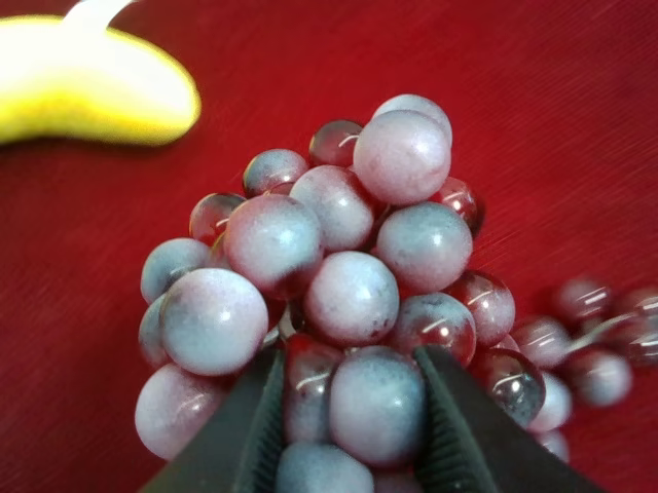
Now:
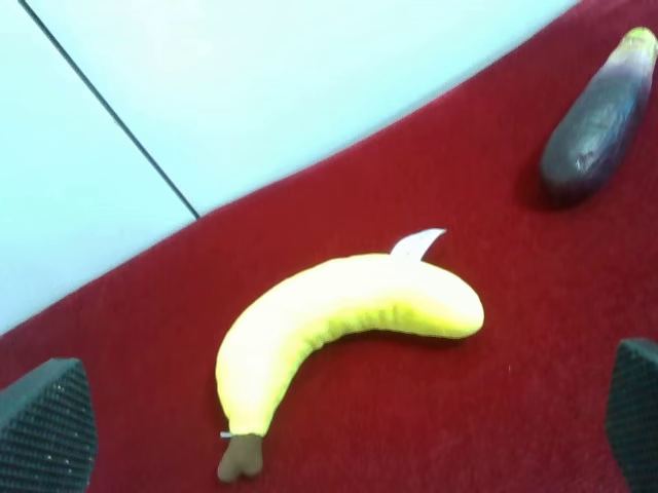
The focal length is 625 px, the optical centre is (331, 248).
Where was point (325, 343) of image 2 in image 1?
out of view
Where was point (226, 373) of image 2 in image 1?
out of view
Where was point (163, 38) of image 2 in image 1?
out of view
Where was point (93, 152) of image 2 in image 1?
out of view
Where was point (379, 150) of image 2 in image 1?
out of view
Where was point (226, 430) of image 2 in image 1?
out of view
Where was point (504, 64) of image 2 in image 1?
out of view
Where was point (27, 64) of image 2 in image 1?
out of view
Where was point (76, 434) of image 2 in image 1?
on the gripper
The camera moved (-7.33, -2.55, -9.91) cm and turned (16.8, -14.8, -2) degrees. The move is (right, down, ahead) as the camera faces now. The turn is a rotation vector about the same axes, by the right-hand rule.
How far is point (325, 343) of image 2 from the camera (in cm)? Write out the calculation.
In image 1: out of view, so can't triangulate
Depth ≈ 40.6 cm
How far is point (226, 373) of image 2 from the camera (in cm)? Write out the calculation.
In image 1: out of view, so can't triangulate
Depth ≈ 37.8 cm
